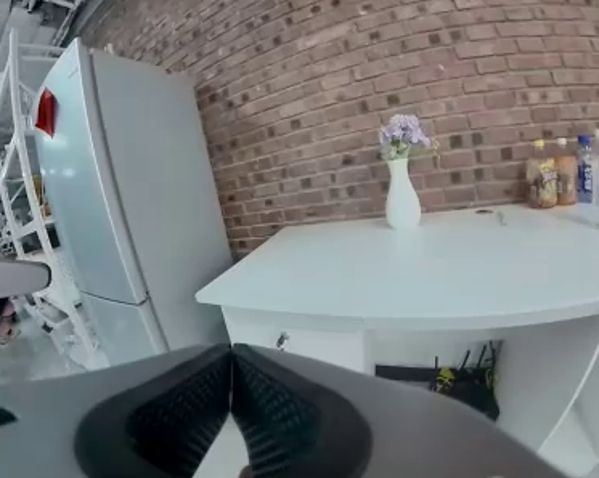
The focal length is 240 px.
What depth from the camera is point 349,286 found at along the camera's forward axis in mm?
477

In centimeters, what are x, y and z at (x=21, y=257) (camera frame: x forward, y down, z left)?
(103.0, 16.7, 195.7)

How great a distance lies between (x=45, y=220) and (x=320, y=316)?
1.155m

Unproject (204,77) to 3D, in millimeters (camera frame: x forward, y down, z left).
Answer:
(928, -752, 402)

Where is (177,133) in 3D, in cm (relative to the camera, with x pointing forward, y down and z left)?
(80.3, -41.1, 45.4)

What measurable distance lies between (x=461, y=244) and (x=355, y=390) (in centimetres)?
61.5

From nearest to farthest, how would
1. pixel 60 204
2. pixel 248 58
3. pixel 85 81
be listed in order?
1. pixel 85 81
2. pixel 60 204
3. pixel 248 58

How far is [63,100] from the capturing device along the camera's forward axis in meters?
0.450

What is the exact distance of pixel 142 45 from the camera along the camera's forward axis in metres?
0.942

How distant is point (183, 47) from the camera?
89.6 centimetres

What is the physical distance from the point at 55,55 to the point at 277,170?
1.432 meters

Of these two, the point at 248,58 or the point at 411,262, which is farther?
the point at 248,58

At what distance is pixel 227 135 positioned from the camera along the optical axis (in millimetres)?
994

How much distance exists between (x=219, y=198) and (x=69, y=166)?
671 mm

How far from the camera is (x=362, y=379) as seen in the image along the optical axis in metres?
0.077

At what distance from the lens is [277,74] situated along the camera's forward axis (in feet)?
2.792

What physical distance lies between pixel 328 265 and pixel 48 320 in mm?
1538

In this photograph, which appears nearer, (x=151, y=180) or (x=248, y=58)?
(x=151, y=180)

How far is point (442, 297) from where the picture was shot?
386 mm

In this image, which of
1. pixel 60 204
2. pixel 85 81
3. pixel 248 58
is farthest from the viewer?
pixel 248 58

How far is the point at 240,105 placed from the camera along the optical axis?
0.932 metres

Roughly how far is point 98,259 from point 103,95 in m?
0.524
